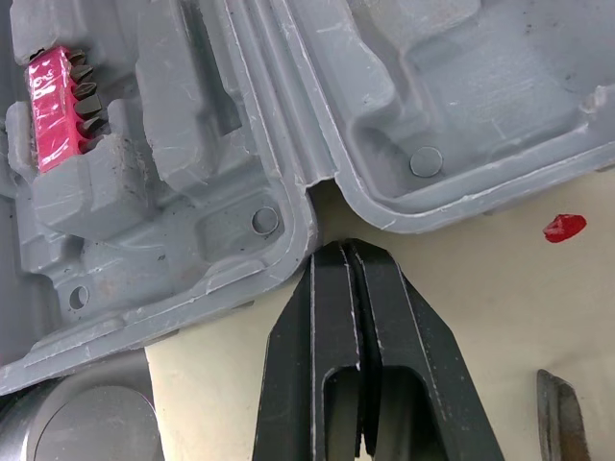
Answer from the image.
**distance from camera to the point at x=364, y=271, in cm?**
7.2 centimeters

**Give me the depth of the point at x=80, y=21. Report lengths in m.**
0.162 meters

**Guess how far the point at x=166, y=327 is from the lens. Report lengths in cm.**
9.9 centimeters

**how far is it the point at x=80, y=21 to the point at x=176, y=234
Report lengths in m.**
0.108 meters

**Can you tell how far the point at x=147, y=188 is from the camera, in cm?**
13.9 centimeters

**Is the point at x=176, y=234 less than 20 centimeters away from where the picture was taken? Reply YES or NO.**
YES

